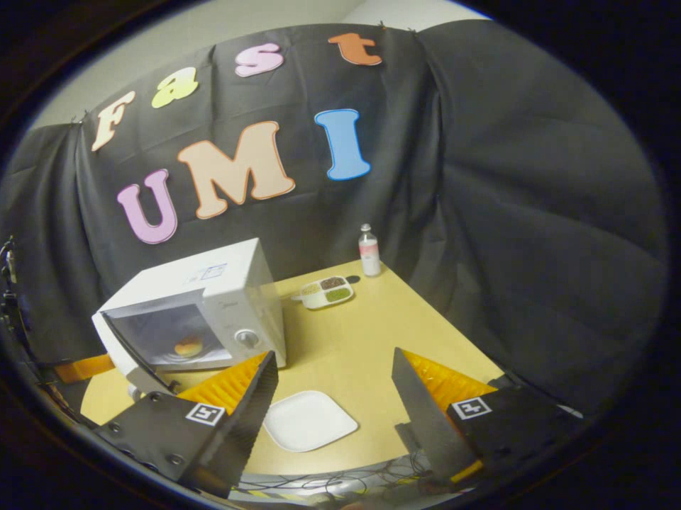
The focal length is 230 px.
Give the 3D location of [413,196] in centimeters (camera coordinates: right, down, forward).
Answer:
(29.2, -26.5, 84.6)

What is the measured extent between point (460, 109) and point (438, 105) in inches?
4.56

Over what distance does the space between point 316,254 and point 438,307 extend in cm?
64.6

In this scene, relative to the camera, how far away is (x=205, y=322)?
553mm

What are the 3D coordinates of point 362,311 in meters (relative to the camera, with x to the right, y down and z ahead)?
(0.061, 0.172, 0.591)

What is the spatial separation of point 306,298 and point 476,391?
2.114ft

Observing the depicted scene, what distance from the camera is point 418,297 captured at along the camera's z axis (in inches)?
23.59

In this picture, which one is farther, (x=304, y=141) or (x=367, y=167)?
(x=367, y=167)

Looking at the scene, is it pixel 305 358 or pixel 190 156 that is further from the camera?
pixel 190 156

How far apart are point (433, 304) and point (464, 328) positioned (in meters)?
0.204

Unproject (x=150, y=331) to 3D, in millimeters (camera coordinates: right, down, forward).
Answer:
(-554, 255, 450)

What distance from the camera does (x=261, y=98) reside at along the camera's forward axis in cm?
59.0

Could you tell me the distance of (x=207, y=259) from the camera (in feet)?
1.604

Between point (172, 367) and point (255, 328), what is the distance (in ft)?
1.108

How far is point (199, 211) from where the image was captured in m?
0.680

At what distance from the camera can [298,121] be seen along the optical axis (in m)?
0.656

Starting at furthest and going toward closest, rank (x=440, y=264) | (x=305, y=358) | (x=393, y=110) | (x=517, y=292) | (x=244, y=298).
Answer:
(x=440, y=264)
(x=393, y=110)
(x=517, y=292)
(x=305, y=358)
(x=244, y=298)

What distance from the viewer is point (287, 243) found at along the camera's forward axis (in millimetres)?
807

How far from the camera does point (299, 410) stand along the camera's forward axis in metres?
0.311

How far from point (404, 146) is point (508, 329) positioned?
865 mm

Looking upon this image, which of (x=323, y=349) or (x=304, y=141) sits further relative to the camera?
(x=304, y=141)

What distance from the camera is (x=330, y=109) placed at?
2.178 feet

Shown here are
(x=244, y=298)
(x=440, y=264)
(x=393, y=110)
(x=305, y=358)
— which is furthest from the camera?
(x=440, y=264)
